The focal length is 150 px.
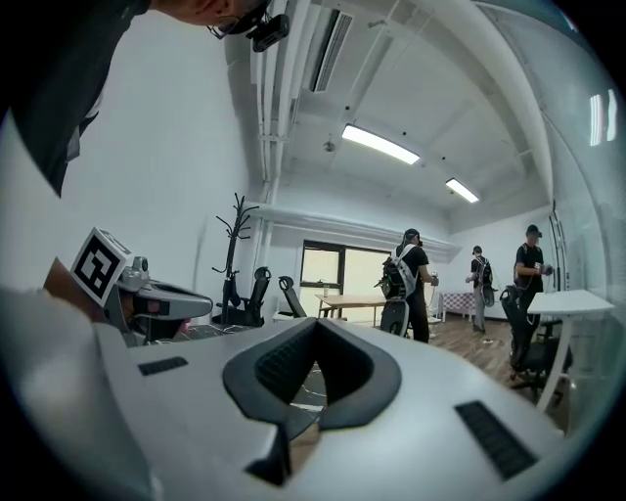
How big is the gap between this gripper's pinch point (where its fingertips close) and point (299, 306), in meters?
1.694

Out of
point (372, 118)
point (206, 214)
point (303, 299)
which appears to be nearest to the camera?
point (206, 214)

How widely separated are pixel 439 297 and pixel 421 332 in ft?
9.013

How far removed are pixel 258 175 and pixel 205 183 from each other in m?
1.669

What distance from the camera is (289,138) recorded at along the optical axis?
164.0 centimetres

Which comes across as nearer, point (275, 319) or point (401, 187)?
point (275, 319)

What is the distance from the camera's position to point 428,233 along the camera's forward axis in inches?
133.21

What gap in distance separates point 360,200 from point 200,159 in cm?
287.1

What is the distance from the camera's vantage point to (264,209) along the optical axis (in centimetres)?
216.2

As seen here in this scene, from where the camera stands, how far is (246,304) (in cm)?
195.0

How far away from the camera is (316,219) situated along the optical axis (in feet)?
7.706

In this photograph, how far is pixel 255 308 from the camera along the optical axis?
1629mm

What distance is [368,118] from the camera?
5.751ft

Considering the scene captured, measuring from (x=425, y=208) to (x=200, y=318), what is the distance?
518.7 centimetres

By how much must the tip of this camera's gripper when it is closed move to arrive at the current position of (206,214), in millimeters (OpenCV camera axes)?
(-1074, -360, 1114)

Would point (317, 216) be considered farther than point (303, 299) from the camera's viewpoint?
No

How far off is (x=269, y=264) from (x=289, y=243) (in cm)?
53.2

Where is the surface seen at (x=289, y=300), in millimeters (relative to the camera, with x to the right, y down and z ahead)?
(-281, 539, 1380)

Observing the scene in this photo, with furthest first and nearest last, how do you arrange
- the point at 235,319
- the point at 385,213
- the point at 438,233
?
the point at 438,233, the point at 385,213, the point at 235,319

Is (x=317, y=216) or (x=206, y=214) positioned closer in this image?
(x=206, y=214)

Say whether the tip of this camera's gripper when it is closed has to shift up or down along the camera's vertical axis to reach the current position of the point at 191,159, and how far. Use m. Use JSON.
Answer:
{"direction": "up", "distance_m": 0.719}

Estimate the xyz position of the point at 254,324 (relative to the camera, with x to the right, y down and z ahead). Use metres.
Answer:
(-0.738, 0.921, 1.531)

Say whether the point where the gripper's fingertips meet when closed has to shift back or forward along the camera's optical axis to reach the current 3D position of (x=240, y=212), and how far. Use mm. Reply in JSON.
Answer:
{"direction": "forward", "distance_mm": 1162}

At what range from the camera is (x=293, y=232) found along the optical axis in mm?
2762

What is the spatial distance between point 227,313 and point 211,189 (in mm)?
1193

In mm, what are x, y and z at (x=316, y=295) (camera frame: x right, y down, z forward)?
(-20, 878, 2558)

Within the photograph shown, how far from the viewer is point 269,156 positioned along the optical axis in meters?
1.983
